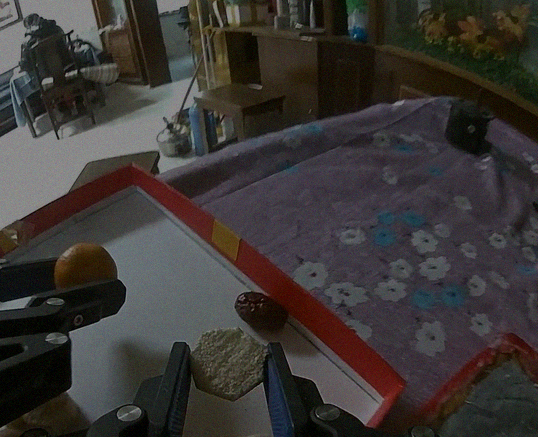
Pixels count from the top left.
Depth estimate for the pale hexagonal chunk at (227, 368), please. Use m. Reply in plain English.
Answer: Relative to the camera, the pale hexagonal chunk at (227, 368) sits at a depth of 0.099 m.
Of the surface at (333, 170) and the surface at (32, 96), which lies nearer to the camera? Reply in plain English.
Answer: Between the surface at (333, 170) and the surface at (32, 96), the one closer to the camera is the surface at (333, 170).
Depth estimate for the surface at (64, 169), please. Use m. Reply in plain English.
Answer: The distance from the camera to the surface at (64, 169) is 1.904 m.
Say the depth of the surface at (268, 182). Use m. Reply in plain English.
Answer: In camera coordinates, the surface at (268, 182) has a depth of 0.291 m.
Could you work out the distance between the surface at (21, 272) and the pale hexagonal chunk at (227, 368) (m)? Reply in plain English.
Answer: The vector from the surface at (21, 272) to the pale hexagonal chunk at (227, 368) has a length of 0.109 m.
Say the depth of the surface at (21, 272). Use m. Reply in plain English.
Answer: Measured from the camera, the surface at (21, 272) is 0.116 m away.
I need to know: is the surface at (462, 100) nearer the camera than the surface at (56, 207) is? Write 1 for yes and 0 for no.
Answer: 0
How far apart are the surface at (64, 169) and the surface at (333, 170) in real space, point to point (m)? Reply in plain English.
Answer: Going straight from the surface at (64, 169) to the surface at (333, 170) covers 2.209 m.
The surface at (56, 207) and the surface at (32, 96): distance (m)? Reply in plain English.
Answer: The 3D distance between the surface at (56, 207) and the surface at (32, 96) comes to 3.346 m.
